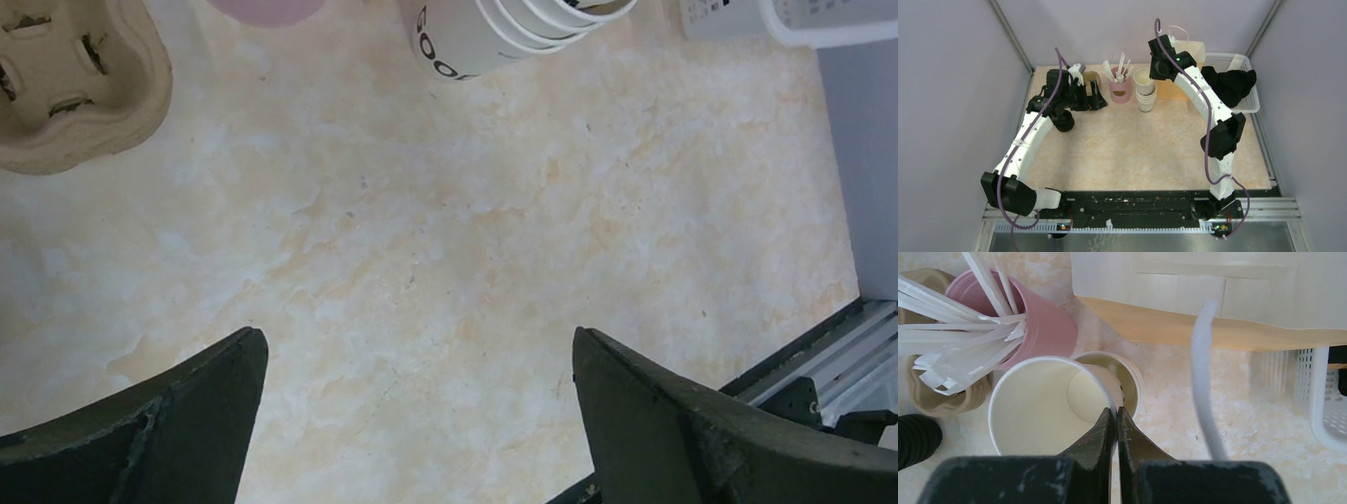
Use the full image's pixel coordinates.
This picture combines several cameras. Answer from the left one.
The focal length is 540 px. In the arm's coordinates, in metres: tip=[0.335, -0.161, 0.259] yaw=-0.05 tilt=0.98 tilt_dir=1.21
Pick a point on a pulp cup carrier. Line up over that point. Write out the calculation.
Pulp cup carrier: pixel (30, 73)
Where the gripper would land: (271, 314)
Gap right in the image ≈ -0.135 m
Gap up in the image ≈ 0.130 m
Image right, in the arm's axes = (cos(yaw), sin(yaw)) = (cos(-0.05), sin(-0.05)) = (0.999, -0.050)
Image up, in the arm's axes = (-sin(yaw), cos(yaw)) = (0.050, 0.999)
Move = gap right × image right + gap up × image up = -0.135 × (0.999, -0.050) + 0.130 × (0.050, 0.999) = (-0.128, 0.137) m
Goal = tip + move = (0.335, -0.161) + (-0.128, 0.137) = (0.207, -0.024) m
Distance to move = √((-0.128)² + 0.137²) = 0.187 m
Already lined up (within 0.02 m)? 0.187 ≥ 0.02, so no
